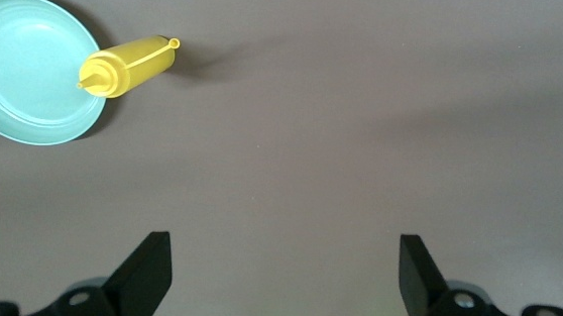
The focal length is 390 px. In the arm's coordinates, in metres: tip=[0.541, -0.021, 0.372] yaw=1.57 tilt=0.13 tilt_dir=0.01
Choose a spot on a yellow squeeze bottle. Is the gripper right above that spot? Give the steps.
Yellow squeeze bottle: pixel (115, 69)
Where the gripper would land: (302, 77)
Offset right in the image ~ -0.176 m
Offset up in the image ~ 0.039 m
Image right, in the arm's axes = (cos(yaw), sin(yaw)) = (cos(1.57), sin(1.57)) = (0.001, 1.000)
Image up, in the arm's axes = (-sin(yaw), cos(yaw)) = (-1.000, 0.001)
Move = offset right * image right + offset up * image up = -0.176 * (0.001, 1.000) + 0.039 * (-1.000, 0.001) = (-0.039, -0.176) m
Goal = tip + move = (0.541, -0.021) + (-0.039, -0.176) = (0.502, -0.197) m
Length of the move = sqrt((-0.039)**2 + (-0.176)**2) = 0.180 m
Lined up (within 0.02 m)? 0.180 >= 0.02, so no
